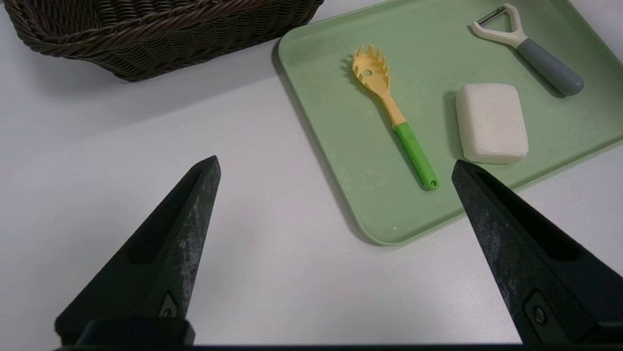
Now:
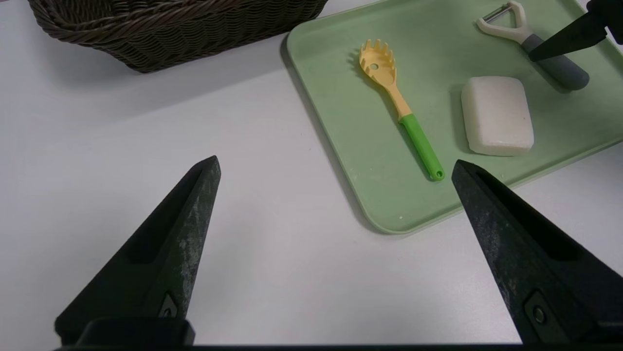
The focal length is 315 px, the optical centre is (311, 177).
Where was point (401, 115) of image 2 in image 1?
[395, 123]
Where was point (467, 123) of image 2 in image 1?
[462, 130]
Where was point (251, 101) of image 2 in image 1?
[242, 110]
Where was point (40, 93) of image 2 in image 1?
[26, 104]
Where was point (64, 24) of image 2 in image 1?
[46, 37]
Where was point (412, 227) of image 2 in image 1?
[406, 238]
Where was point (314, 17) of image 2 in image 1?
[306, 23]
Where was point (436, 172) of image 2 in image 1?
[430, 182]
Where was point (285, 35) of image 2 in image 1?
[276, 41]
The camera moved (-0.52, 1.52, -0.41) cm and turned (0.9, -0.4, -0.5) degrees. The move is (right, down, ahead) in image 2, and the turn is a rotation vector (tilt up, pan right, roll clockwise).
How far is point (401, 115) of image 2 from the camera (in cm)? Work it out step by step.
In image 1: (395, 123)
Lens distortion: small
Corrected for the turn = (395, 123) rotated by (-0.9, 0.4, 0.5) degrees = (398, 129)
Shift in y = 129 - 115 = 14 px
Pixels from centre = 129 - 177 = -48 px
Depth = (focal length * move down - pixels from centre * move ahead) / shift = (315 * 1.52 - (-48) * (-0.41)) / 14 = (478.8 - 19.68) / 14 = 459.12 / 14 = 32.8 cm
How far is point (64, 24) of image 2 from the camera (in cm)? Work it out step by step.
In image 1: (46, 37)
Lens distortion: small
Corrected for the turn = (46, 37) rotated by (-0.9, 0.4, 0.5) degrees = (53, 41)
Shift in y = 41 - 24 = 17 px
Pixels from centre = 41 - 177 = -136 px
Depth = (focal length * move down - pixels from centre * move ahead) / shift = (315 * 1.52 - (-136) * (-0.41)) / 17 = (478.8 - 55.76) / 17 = 423.04 / 17 = 24.9 cm
